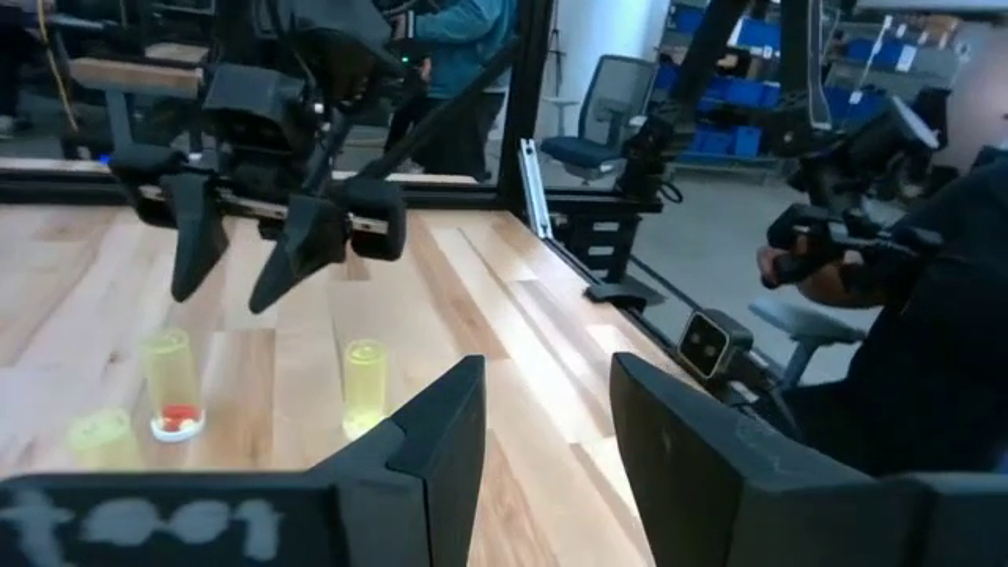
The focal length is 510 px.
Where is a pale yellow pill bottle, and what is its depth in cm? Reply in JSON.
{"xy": [366, 359], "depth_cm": 28.7}
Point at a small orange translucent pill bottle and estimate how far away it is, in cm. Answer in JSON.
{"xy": [169, 364], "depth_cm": 27.3}
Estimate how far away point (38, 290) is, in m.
0.406
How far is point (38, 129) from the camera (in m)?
3.152
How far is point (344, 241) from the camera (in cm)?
35.0
